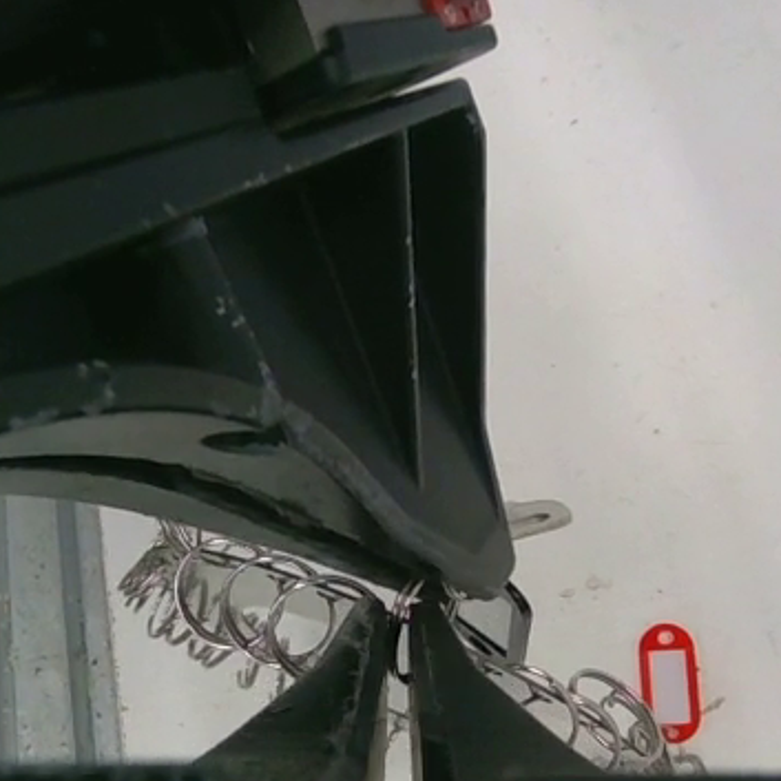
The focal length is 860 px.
**To grasp the red-tagged key at pixel (667,651), what opening width is needed? No need to be exact.**
2 centimeters or so.

**Give the depth of the red-tagged key at pixel (667,651) relative to the camera. No need to be exact.**
Looks like 36 centimeters.

**What is the length of the red-tagged key at pixel (667,651) at its widest or tallest, whichever is longer? No need to be exact.**
About 5 centimeters.

